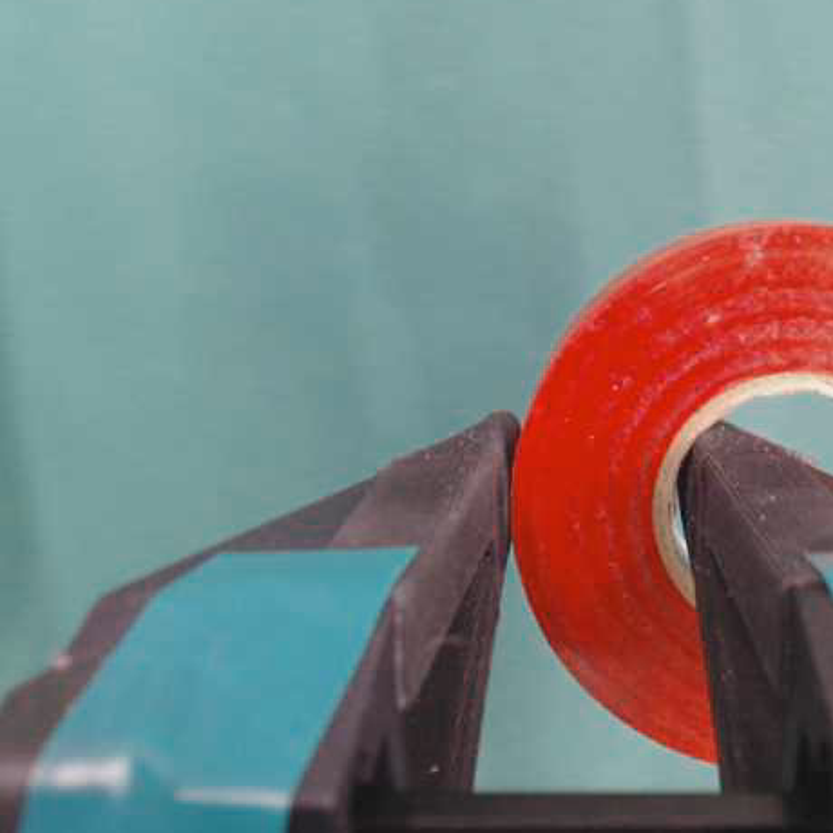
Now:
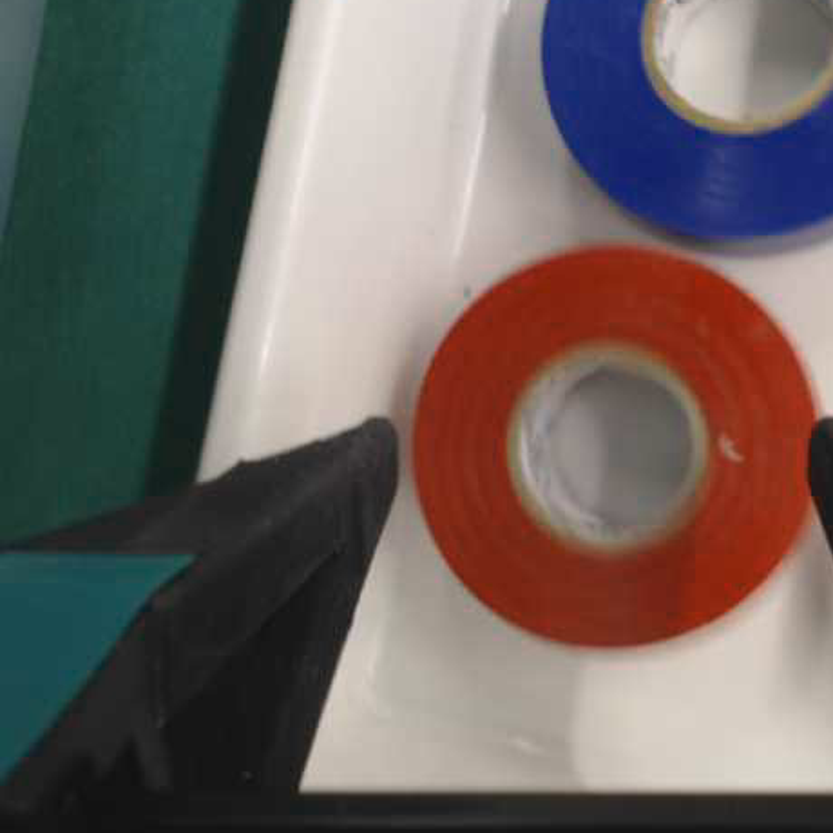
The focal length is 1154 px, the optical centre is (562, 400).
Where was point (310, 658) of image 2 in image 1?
on the gripper
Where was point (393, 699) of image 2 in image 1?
out of view
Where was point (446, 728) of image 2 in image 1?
out of view
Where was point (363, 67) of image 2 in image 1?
out of view
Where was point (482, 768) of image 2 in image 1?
out of view
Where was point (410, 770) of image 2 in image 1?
out of view
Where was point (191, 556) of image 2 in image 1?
on the gripper
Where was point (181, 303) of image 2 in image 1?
out of view
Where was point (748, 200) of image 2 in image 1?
out of view
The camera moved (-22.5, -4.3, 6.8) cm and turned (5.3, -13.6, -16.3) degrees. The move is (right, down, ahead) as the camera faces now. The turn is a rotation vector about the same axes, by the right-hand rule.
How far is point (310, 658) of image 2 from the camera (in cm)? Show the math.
In image 1: it moves with the camera, so can't triangulate
Estimated depth ~ 13.7 cm
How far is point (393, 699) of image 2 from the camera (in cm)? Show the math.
In image 1: out of view, so can't triangulate
Estimated depth ~ 22.5 cm
